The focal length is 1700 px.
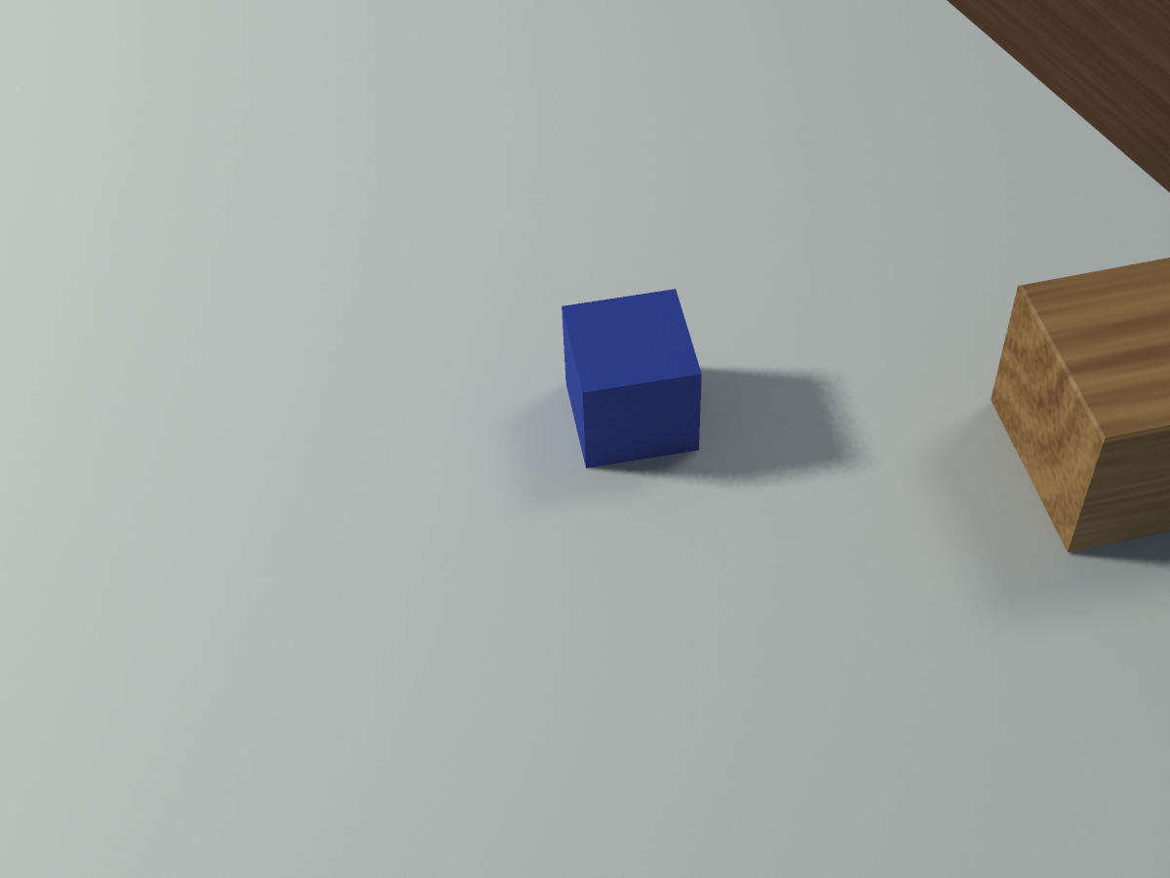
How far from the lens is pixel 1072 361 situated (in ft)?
0.889

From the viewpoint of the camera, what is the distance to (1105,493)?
27.2 centimetres

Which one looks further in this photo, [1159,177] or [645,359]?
[1159,177]

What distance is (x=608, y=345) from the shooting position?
28.9 centimetres

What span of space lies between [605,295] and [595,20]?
0.280 feet

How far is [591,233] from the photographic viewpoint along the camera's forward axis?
0.336 metres

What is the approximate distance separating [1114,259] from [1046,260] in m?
0.013

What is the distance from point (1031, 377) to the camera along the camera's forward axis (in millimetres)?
284

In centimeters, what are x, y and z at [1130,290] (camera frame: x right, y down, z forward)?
(9.0, -2.5, 28.0)

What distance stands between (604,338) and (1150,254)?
11.4 cm

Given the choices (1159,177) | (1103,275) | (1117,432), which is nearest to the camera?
(1117,432)

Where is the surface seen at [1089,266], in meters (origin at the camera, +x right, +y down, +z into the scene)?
(0.097, -0.033, 0.326)

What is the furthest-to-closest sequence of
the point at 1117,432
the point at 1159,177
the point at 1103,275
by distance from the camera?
the point at 1159,177, the point at 1103,275, the point at 1117,432

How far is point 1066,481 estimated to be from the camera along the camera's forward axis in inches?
10.94

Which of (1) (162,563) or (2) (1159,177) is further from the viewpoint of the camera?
(2) (1159,177)

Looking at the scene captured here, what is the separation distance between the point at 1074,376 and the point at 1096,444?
0.012m

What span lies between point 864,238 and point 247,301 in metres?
0.121

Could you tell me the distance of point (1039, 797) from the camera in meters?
0.255

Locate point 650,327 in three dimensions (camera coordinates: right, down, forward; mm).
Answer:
(11, -19, 291)

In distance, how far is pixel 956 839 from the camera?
0.825ft

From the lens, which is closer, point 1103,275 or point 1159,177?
point 1103,275

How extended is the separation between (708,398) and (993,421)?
0.167ft

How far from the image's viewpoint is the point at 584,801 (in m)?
0.257
